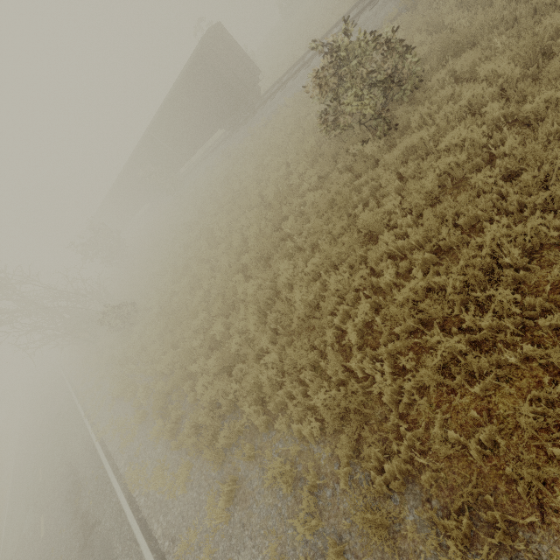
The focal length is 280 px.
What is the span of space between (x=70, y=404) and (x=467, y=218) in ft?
80.2

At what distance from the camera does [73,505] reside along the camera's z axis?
10836 mm

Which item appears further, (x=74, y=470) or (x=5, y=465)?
(x=5, y=465)

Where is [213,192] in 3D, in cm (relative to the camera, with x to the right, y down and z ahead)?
(-457, -608, 1936)

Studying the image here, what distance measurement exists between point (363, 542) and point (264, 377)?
3.35 m

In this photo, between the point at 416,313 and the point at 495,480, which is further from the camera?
the point at 416,313

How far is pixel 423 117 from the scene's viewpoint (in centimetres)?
701

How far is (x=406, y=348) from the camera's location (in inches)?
199

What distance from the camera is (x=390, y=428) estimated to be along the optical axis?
4488mm

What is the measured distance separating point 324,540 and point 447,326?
12.8ft

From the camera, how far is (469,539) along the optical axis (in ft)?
10.7

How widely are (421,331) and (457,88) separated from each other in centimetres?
606

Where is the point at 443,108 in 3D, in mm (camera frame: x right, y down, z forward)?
(3800, -3983, 6520)

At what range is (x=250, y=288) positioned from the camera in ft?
29.3

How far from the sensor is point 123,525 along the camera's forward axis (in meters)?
7.97

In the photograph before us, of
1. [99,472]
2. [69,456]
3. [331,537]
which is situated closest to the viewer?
[331,537]

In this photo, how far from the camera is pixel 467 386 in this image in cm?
401

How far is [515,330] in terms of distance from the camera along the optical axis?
12.8 feet

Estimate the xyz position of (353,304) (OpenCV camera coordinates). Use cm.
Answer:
(167, 54, 632)

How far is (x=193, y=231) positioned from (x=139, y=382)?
30.1 feet

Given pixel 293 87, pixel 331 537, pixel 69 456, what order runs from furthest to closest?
pixel 293 87 → pixel 69 456 → pixel 331 537

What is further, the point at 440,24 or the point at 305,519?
the point at 440,24

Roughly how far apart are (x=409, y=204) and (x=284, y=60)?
24339 mm
